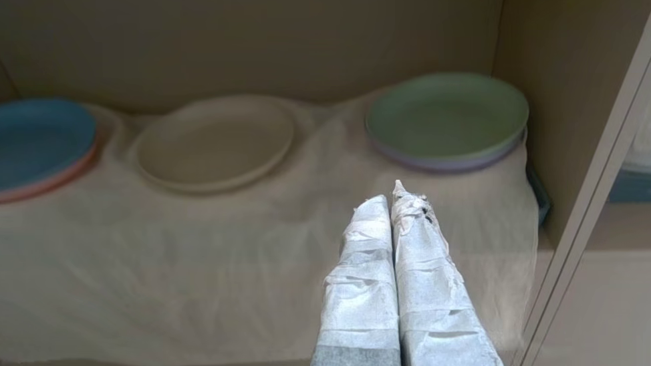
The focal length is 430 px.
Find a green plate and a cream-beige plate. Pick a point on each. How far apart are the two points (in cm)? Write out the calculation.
Green plate: at (446, 121), depth ≈ 55.3 cm
Cream-beige plate: at (211, 146), depth ≈ 55.8 cm
Offset in the image plane ≈ 30.6 cm
Depth offset = 55.8 − 55.3 = 0.5 cm
Distance = √(offset in the image plane² + depth offset²) = √(30.6² + 0.5²) = 30.6 cm
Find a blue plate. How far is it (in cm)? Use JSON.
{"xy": [15, 143], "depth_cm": 56.2}
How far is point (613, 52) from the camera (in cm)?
37.1
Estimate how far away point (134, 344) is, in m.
0.583
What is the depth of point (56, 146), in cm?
55.2
